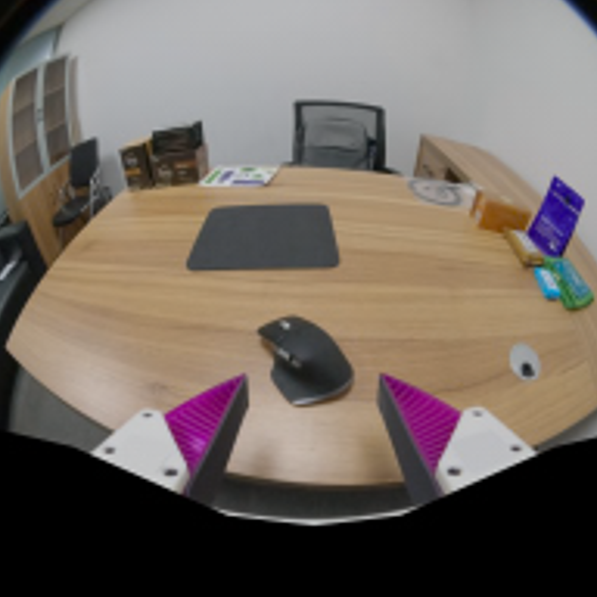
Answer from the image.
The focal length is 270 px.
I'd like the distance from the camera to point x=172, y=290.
39.3cm
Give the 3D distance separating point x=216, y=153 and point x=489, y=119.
190.9cm
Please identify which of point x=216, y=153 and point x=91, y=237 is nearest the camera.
point x=91, y=237
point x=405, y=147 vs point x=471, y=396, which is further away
point x=405, y=147
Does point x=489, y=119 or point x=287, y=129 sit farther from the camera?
point x=287, y=129
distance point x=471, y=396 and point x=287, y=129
183.1cm
